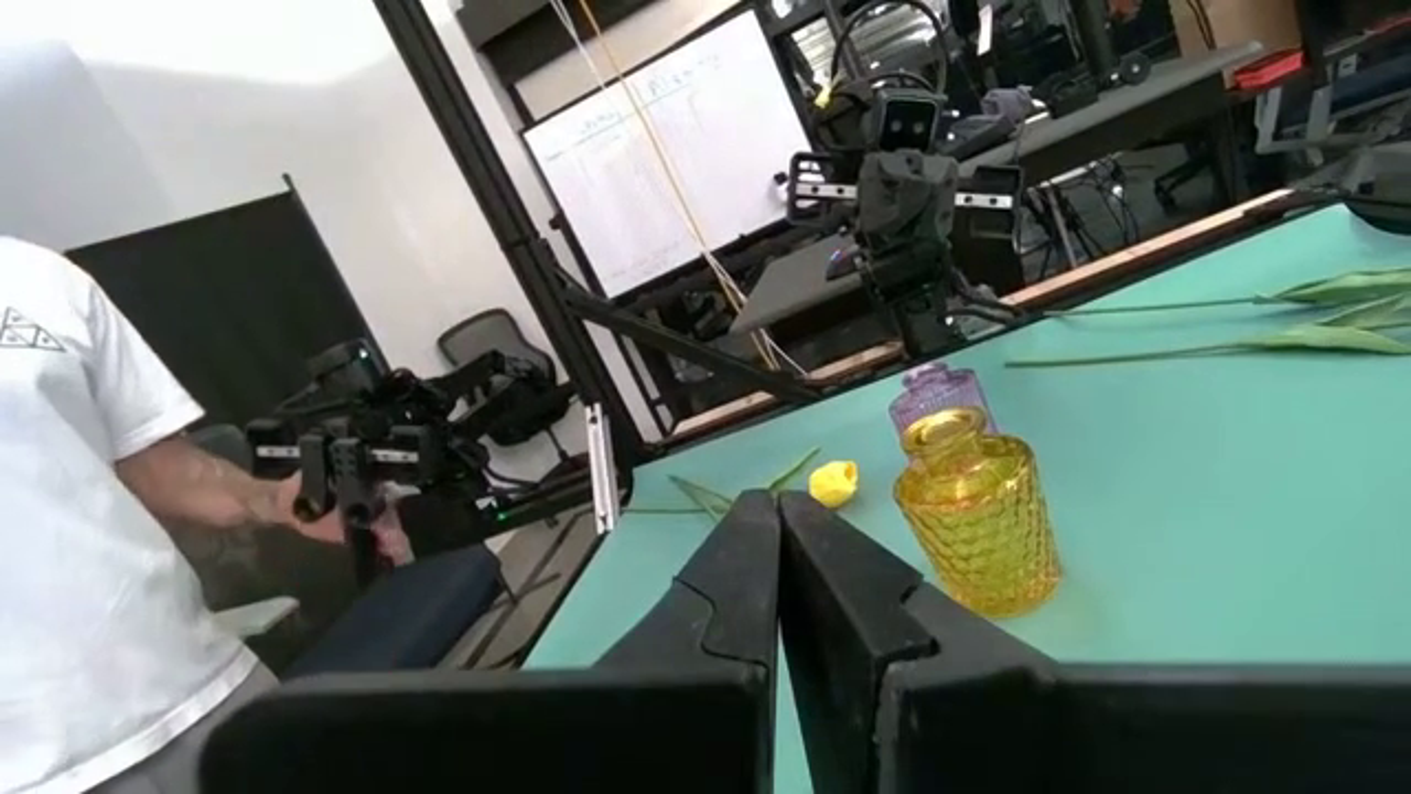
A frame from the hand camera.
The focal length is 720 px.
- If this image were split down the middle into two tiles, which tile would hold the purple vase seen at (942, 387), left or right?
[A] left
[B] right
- [B]
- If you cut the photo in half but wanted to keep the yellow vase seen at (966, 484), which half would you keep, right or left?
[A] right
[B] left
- [A]
